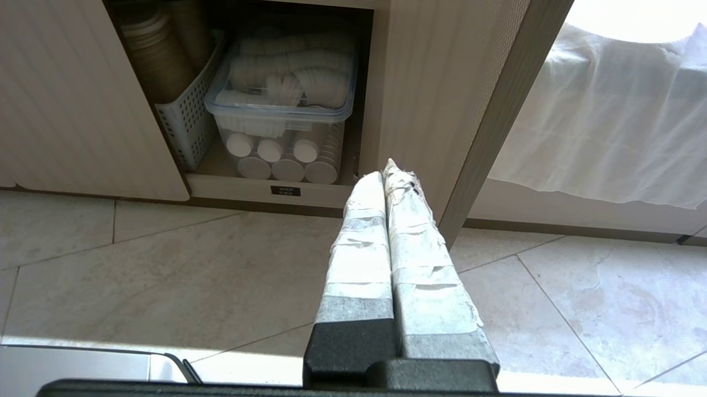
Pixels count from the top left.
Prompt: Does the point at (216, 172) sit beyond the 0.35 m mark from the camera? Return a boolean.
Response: True

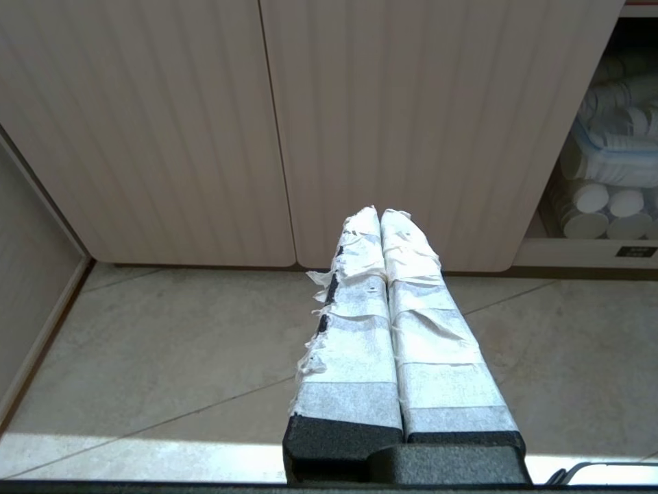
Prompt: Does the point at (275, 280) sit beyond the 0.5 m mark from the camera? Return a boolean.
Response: True

